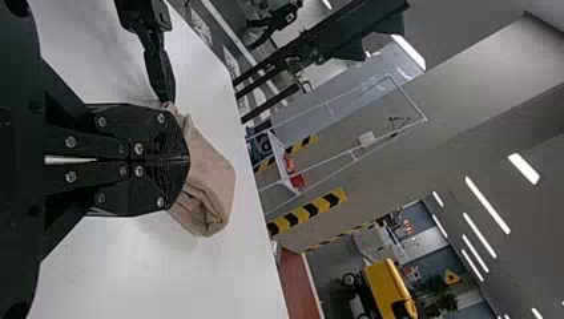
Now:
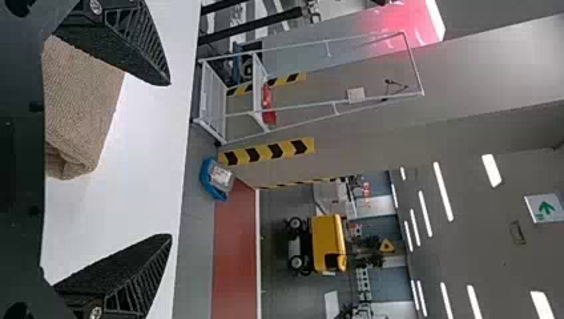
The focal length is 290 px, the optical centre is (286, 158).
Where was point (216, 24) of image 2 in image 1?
hidden
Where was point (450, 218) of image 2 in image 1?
[507, 232]
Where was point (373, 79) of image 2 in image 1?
[377, 121]
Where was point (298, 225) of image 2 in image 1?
[353, 280]
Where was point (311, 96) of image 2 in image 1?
[328, 151]
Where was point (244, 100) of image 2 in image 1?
[269, 173]
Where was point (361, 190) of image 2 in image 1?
[403, 230]
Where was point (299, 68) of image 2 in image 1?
[309, 132]
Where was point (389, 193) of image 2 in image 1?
[432, 225]
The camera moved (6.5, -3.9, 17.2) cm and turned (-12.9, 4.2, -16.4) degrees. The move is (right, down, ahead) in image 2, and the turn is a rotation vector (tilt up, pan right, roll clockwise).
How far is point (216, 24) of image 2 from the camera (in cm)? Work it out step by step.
In image 1: hidden, so can't triangulate
Depth by eye ≈ 275.5 cm
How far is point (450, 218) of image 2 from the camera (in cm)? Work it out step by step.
In image 1: (507, 232)
Lens distortion: small
Without the rotation = (507, 232) rotated by (12.9, -4.2, 16.4) degrees = (448, 214)
Parallax in y = 214 − 218 = -4 px, too small to triangulate
Depth by eye ≈ 571.2 cm
